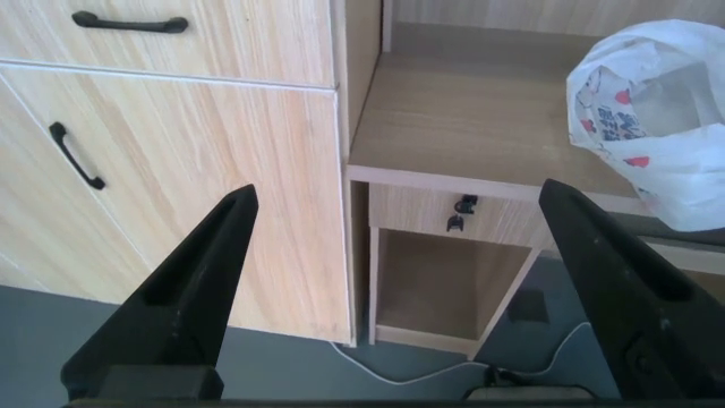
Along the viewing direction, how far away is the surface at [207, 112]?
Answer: 480 millimeters.
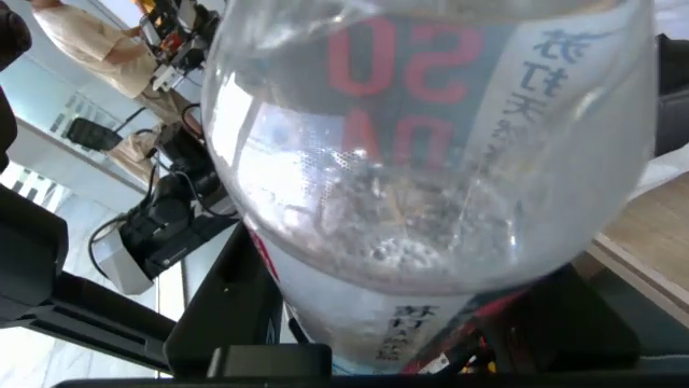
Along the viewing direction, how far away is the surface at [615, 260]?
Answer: 396 millimeters.
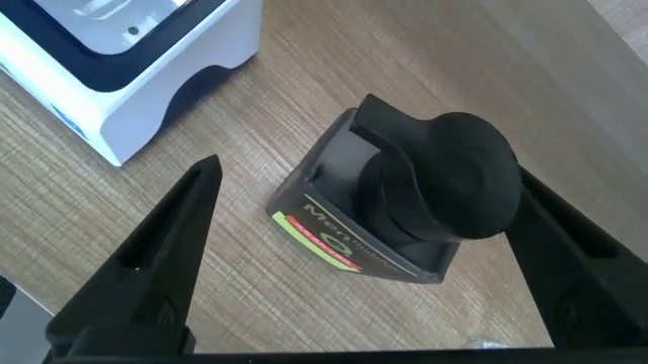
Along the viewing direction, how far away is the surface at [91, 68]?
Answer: 126 millimeters.
